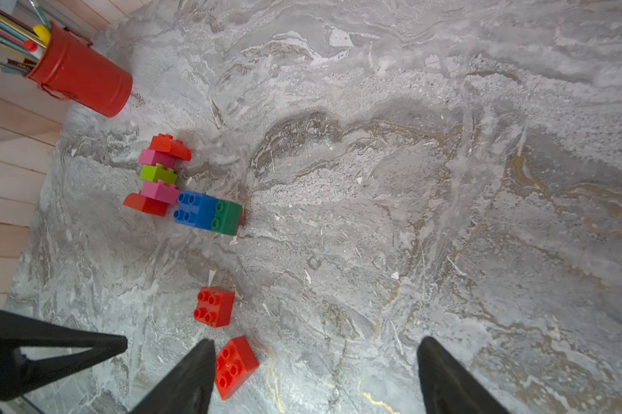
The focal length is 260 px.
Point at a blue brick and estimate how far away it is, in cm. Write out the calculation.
Location: (194, 213)
Edges: (178, 205), (215, 214)
Size in pixels = √((215 − 178)² + (214 − 205)²) = 38 px
True size ≈ 3.9 cm
Depth = focal length × true size / size in pixels = 260 × 3.9 / 38 = 26.7 cm
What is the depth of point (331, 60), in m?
0.295
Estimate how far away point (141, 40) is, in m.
0.518
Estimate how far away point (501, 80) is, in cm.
21.1
